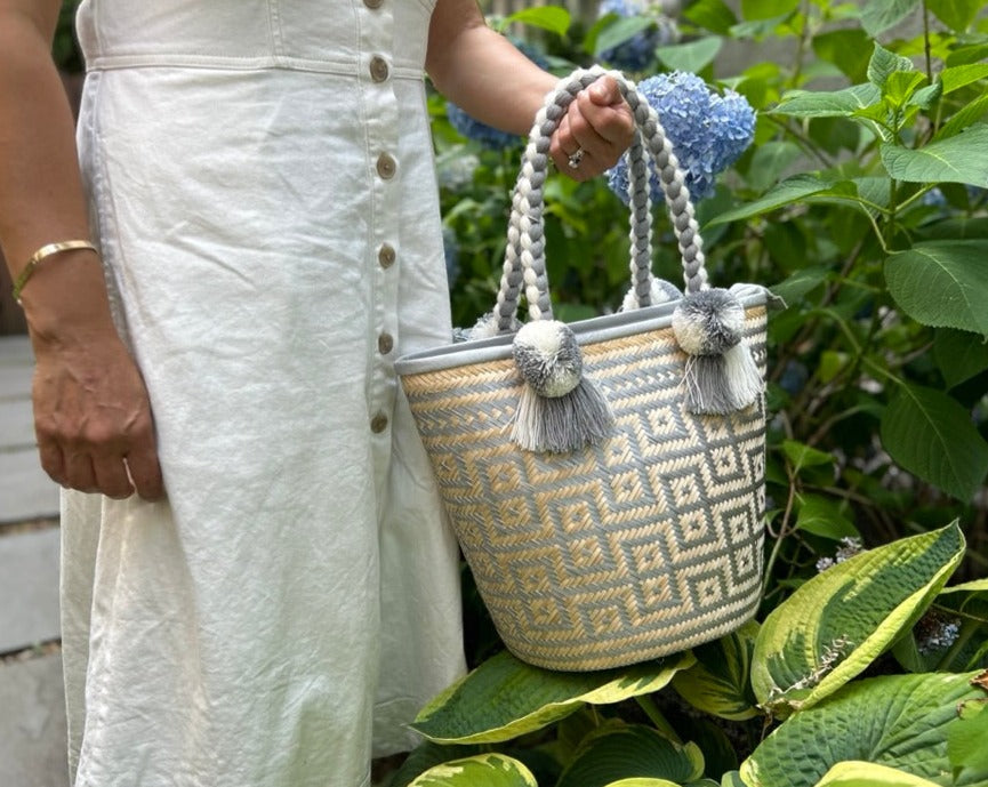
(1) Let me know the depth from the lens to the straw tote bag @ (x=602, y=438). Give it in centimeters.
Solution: 117.1 centimeters
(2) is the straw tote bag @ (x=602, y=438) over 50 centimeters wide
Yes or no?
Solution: no
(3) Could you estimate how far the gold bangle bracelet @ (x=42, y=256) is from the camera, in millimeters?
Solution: 1098 millimeters
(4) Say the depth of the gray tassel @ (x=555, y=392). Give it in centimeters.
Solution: 113.8 centimeters
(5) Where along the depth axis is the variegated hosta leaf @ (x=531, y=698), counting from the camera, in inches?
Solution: 49.9 inches
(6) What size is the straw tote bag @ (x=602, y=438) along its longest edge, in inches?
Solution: 17.7 inches
